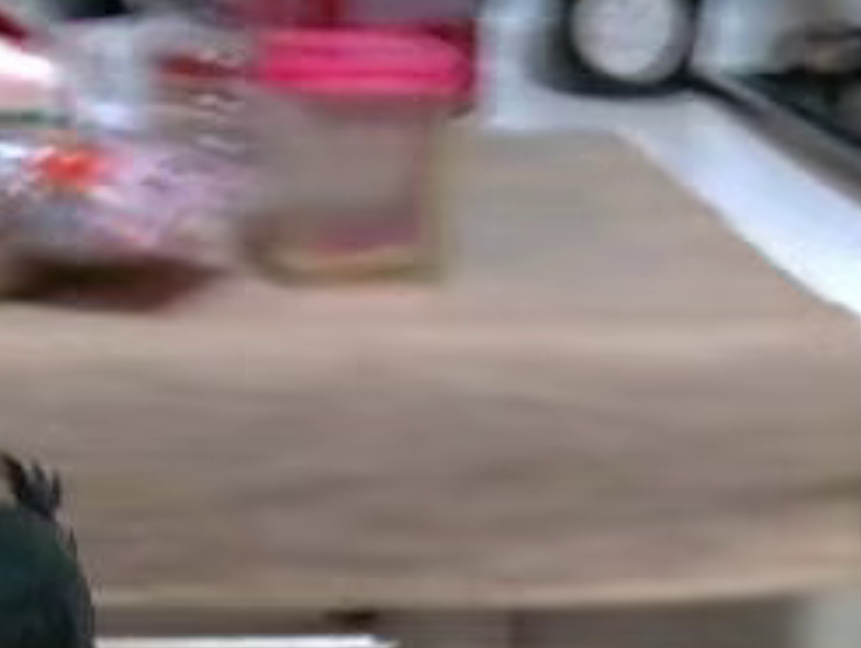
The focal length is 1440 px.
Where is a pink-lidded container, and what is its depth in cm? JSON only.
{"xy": [355, 113], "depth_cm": 38.5}
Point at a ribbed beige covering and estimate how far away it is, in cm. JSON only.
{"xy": [610, 411], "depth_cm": 36.5}
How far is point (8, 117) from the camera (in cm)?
39.5
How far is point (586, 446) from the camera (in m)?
0.37
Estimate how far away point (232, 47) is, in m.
0.46
